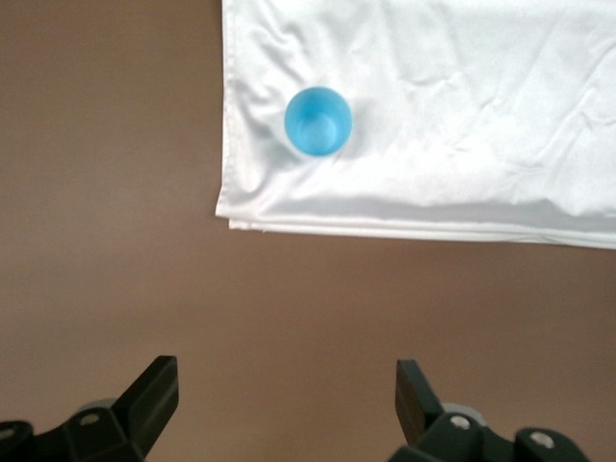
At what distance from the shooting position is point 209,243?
507mm

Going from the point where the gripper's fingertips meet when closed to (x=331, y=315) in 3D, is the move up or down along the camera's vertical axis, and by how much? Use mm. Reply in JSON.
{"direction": "down", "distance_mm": 49}

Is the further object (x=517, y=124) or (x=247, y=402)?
(x=247, y=402)

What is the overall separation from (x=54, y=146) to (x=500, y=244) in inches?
24.17

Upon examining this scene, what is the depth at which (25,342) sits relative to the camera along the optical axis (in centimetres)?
52.2

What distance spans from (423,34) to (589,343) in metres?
0.486

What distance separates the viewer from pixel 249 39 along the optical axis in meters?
0.472

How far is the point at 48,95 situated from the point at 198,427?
0.499 m

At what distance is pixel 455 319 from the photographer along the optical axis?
0.522m

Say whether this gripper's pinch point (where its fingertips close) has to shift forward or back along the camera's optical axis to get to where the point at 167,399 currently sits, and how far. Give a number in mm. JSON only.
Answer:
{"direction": "back", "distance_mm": 22}

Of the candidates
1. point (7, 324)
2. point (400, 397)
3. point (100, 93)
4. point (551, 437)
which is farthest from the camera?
point (7, 324)

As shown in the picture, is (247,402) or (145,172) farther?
(247,402)

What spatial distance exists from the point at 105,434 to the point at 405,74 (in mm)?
495

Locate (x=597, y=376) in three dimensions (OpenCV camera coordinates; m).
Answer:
(0.413, 0.204, 0.533)

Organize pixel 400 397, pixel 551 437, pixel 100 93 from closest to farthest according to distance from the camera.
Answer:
pixel 551 437 → pixel 400 397 → pixel 100 93

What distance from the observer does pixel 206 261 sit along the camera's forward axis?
0.510 metres

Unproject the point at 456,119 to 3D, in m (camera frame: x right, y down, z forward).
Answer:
(0.191, -0.151, 0.487)

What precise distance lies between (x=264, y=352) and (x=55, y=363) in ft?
0.978

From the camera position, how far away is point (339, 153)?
0.491 metres

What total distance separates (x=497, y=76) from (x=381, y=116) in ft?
0.521

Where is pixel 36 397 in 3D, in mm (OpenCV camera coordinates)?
(-395, 233, 532)

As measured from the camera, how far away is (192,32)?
18.65 inches

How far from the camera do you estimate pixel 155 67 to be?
47.9 cm

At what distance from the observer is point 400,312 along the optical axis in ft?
1.706

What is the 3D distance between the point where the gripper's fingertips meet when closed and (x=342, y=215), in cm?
34.5

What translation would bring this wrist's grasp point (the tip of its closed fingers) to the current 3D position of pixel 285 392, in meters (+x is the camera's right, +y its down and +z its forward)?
(-0.026, 0.163, 0.369)
